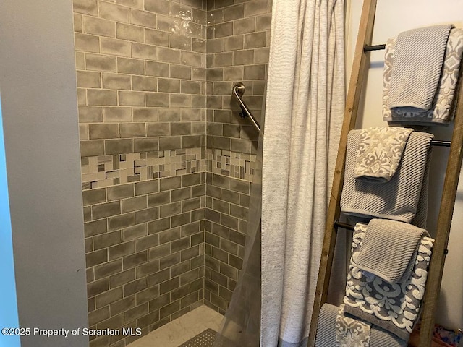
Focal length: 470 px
| estimated depth of the striped towel near column 393, row 191 | 182 centimetres |
| depth reading for the folded towel near column 385, row 294 | 181 centimetres |
| the black metal rod near column 351, row 228 distance from lens | 195 centimetres |
| the black metal rod near column 351, row 228 longest visible dimension | 50 centimetres |
| the striped towel near column 393, row 191 real width | 37 centimetres |
| the folded towel near column 385, row 294 breadth | 38 centimetres |
